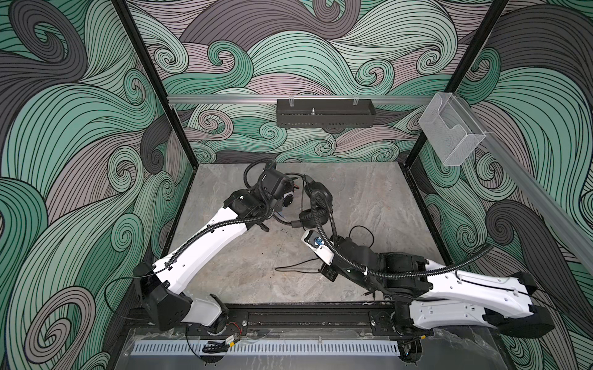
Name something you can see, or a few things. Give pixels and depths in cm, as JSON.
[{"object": "black base rail", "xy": [309, 315], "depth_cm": 76.9}]
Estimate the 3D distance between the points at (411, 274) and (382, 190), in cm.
76.7
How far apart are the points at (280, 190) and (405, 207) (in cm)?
77.2
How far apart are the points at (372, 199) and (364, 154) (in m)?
0.288
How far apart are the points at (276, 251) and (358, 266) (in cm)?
56.8
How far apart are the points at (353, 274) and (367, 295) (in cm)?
46.2
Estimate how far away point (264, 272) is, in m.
0.865
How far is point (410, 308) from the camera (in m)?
0.643
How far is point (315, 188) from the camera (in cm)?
72.2
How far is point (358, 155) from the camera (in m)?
1.258
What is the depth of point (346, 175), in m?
1.201
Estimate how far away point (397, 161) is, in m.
1.282
